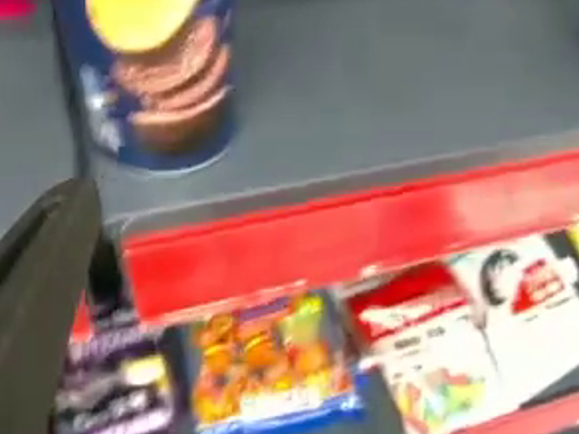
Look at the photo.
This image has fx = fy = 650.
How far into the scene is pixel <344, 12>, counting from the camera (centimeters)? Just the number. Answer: 35.1
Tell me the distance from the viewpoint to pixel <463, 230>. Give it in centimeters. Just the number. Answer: 27.7
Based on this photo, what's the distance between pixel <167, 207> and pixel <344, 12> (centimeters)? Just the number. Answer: 16.7
